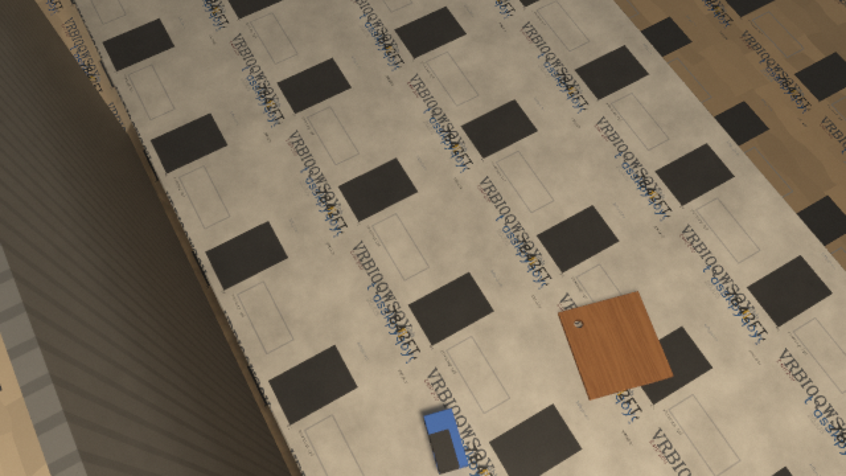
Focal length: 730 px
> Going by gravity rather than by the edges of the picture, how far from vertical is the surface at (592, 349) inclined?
90°
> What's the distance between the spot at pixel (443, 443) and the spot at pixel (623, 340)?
27.5 cm
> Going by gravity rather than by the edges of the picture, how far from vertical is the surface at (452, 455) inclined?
90°
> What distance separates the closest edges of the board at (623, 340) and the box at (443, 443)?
17.5 cm
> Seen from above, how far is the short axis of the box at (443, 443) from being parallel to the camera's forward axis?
74°
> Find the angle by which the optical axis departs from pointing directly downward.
24°
